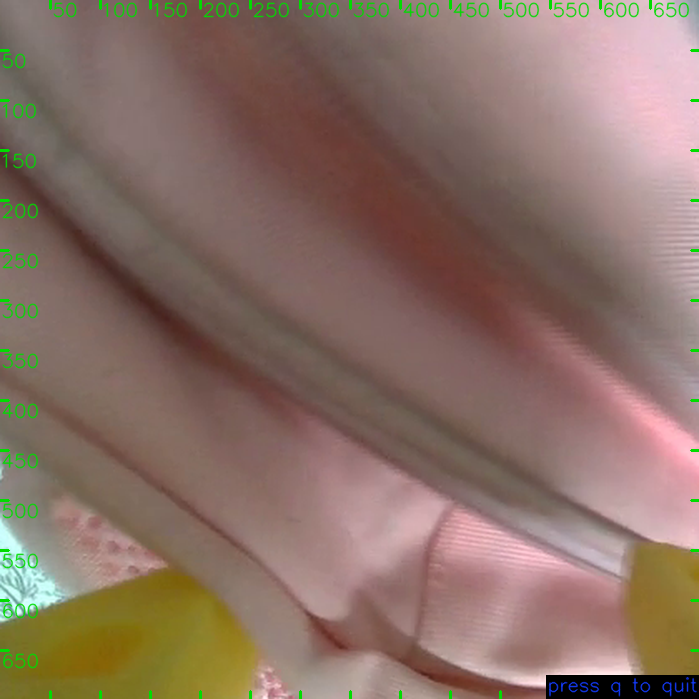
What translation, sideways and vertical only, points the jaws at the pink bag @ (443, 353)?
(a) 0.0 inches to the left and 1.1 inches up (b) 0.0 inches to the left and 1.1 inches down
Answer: (a) 0.0 inches to the left and 1.1 inches up
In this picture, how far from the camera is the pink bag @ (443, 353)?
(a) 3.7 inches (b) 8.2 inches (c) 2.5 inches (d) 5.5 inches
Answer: (a) 3.7 inches
